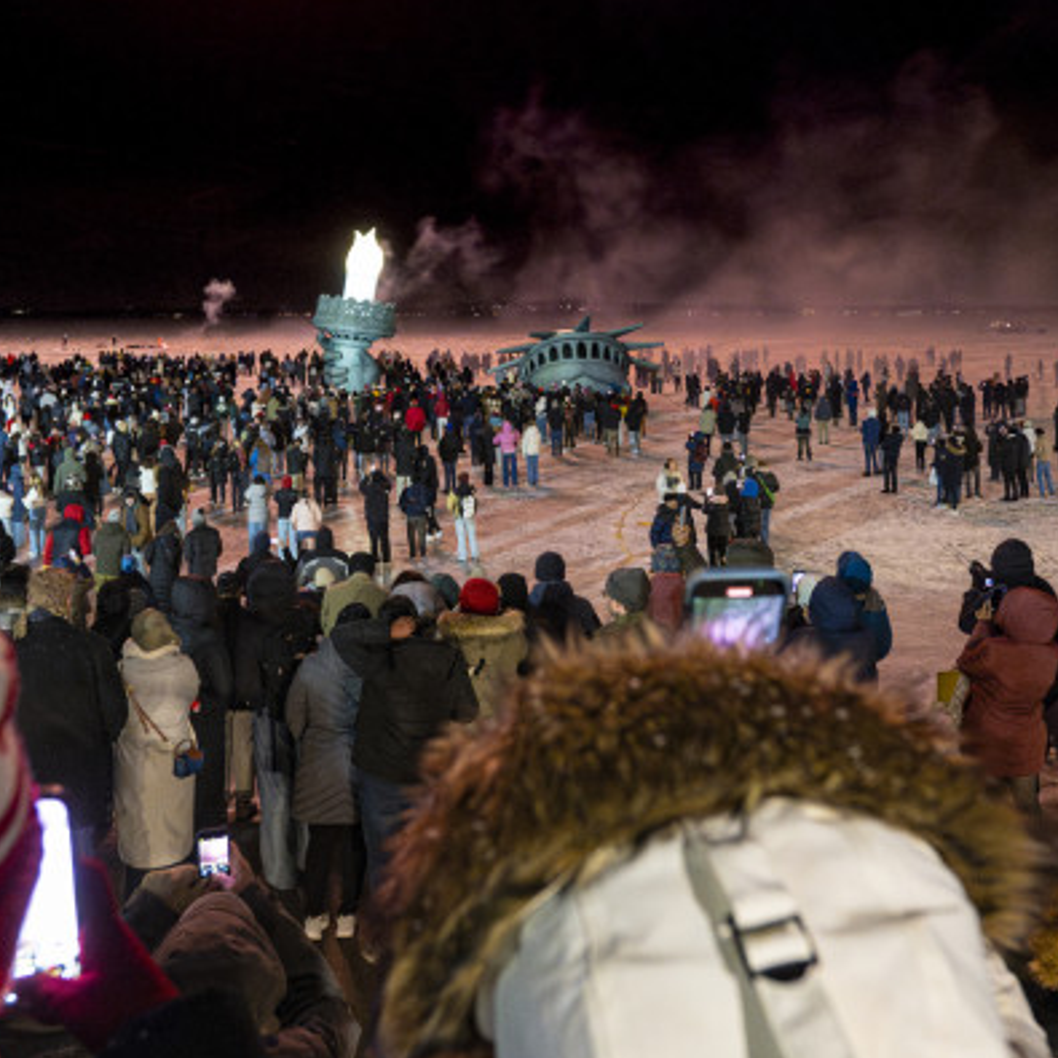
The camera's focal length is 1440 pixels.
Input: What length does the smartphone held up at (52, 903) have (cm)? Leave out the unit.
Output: 15.7
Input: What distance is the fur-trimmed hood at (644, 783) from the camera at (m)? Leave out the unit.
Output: 0.636
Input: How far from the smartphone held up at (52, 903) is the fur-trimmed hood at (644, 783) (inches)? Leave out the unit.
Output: 32.0
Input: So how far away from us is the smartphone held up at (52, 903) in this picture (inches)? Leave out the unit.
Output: 49.8
